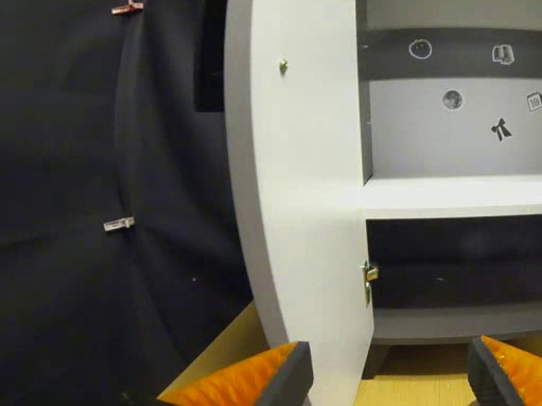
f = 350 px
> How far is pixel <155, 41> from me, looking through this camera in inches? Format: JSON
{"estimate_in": 37.0}
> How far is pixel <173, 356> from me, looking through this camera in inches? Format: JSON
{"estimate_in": 41.7}
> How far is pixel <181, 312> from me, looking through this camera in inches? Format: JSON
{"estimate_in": 42.8}
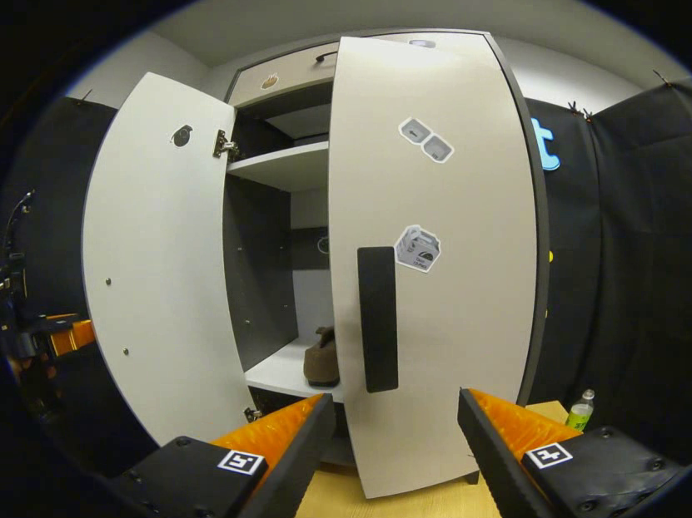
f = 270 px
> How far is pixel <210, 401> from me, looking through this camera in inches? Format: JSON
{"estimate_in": 13.6}
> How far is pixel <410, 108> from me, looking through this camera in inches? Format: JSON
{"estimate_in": 11.8}
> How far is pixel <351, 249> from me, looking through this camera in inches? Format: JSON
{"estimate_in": 12.3}
